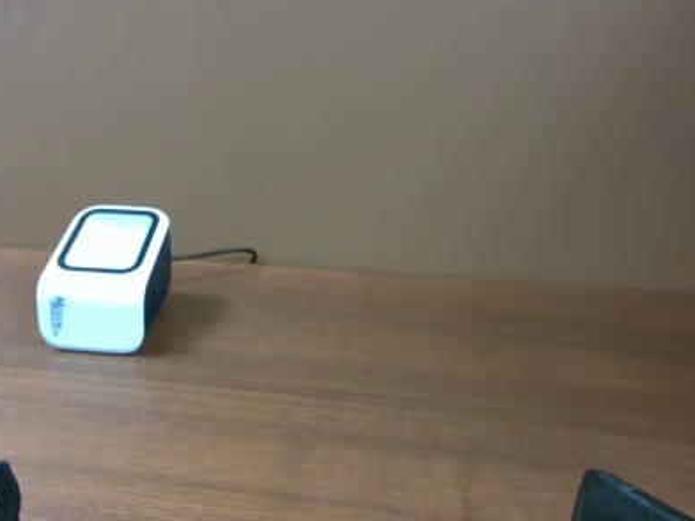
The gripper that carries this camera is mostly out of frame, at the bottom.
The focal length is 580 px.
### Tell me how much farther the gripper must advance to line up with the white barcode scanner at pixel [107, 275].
Approximately 34.4 centimeters

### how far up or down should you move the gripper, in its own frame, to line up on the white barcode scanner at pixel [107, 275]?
Down 11.0 centimeters

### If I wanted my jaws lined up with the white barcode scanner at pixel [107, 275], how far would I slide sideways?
Left 15.2 centimeters

